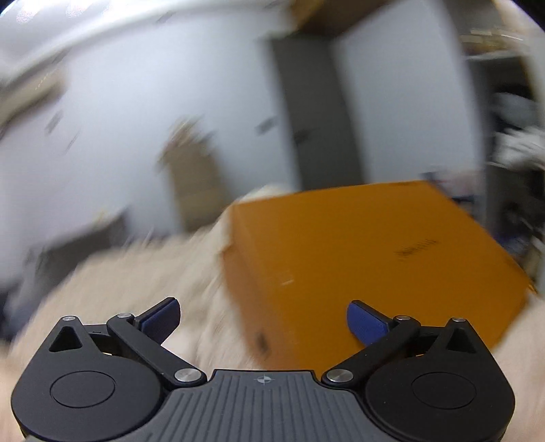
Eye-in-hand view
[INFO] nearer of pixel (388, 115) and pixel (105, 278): pixel (105, 278)
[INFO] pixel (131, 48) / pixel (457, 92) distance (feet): 9
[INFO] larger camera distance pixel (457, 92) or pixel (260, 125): pixel (260, 125)
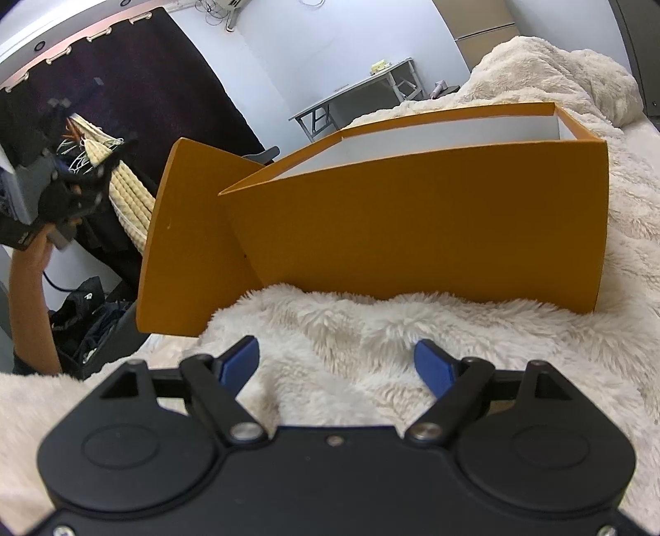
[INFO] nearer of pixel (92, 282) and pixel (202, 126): pixel (92, 282)
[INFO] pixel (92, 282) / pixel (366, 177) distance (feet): 4
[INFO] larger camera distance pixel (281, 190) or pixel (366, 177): pixel (281, 190)
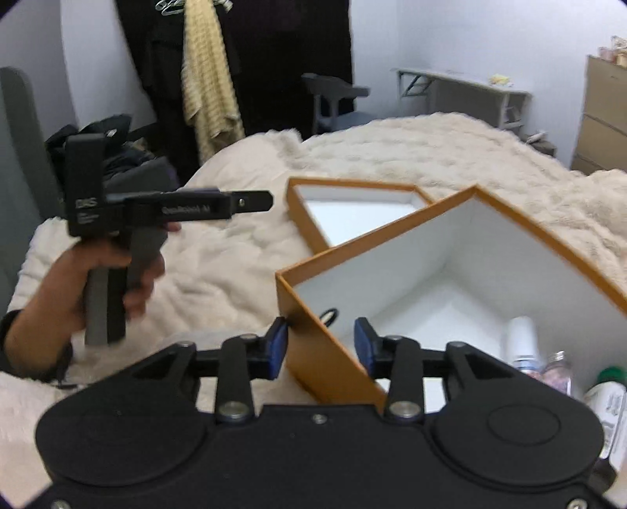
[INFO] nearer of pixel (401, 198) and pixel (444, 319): pixel (444, 319)
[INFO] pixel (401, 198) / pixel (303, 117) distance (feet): 5
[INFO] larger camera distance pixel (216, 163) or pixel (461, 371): pixel (216, 163)
